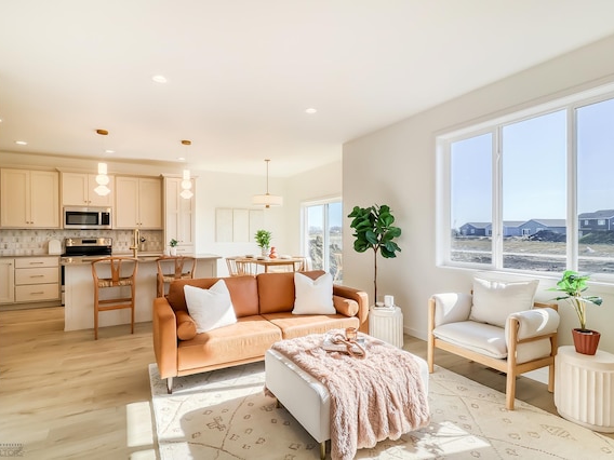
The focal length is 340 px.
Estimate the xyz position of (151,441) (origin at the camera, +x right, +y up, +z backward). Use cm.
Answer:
(-101, -137, -217)

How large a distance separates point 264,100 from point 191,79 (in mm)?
837

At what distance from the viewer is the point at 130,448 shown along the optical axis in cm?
210

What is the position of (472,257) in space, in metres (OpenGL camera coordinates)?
(1.90, -0.32, -3.85)

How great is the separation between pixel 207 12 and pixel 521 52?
2536 mm

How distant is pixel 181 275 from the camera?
4.83 metres

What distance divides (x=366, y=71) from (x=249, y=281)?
247 centimetres

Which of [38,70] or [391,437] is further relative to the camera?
[38,70]

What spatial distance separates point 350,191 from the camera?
215 inches

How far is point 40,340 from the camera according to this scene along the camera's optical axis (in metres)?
4.16

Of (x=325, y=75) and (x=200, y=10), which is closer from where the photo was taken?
(x=200, y=10)

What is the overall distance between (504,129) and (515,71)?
1.89 feet

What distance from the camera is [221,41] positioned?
2.60 meters

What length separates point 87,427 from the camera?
7.64 ft

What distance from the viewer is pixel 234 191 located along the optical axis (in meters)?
8.13

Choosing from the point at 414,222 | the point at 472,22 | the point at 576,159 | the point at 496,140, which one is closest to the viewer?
the point at 472,22

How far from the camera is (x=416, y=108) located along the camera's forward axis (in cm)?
407

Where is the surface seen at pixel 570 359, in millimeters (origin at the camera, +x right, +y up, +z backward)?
(1855, -910, -2372)

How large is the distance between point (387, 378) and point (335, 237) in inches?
207

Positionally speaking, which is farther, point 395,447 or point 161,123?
point 161,123

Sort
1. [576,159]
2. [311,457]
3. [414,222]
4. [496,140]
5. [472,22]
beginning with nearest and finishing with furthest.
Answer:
1. [311,457]
2. [472,22]
3. [576,159]
4. [496,140]
5. [414,222]

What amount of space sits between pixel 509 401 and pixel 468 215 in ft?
6.63

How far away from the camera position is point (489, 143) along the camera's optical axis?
370cm
